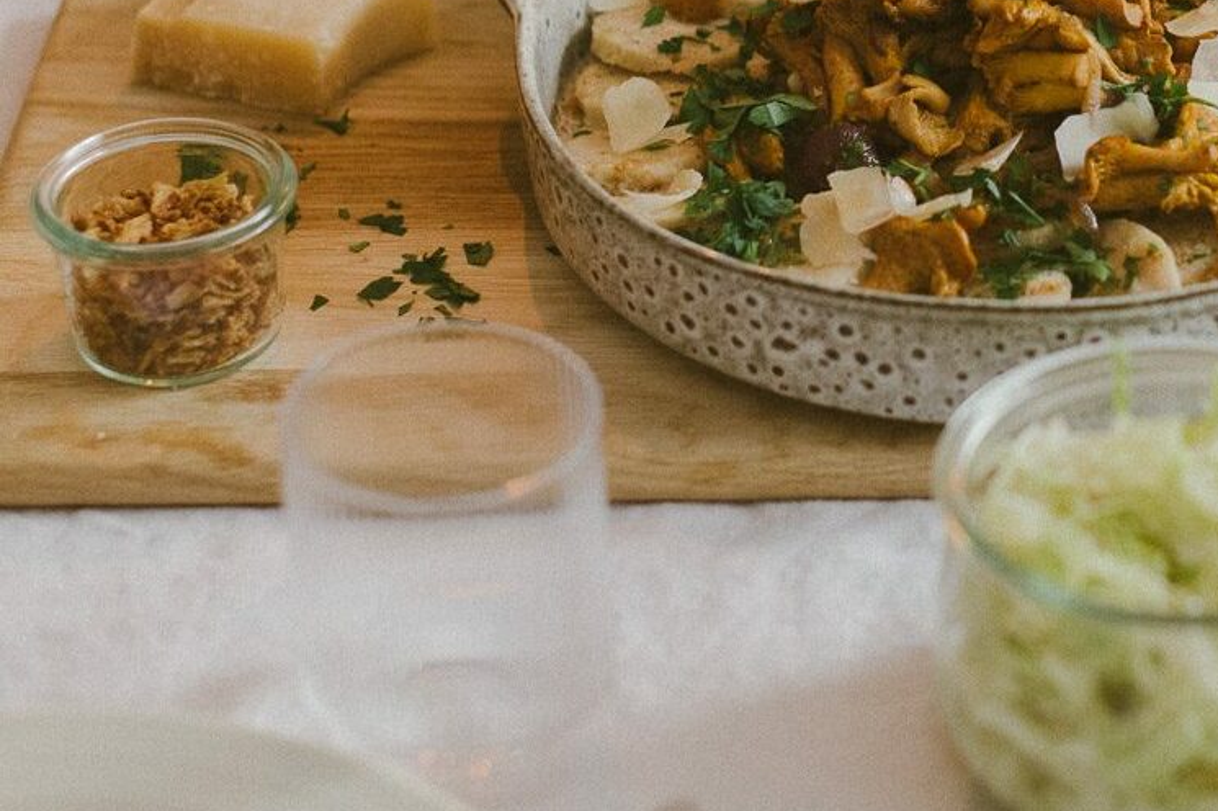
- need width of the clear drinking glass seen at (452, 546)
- 7.2 cm.
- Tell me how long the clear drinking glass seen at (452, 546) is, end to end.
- 10.9 cm.
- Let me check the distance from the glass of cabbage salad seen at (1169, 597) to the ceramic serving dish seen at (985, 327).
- 13.0 cm.
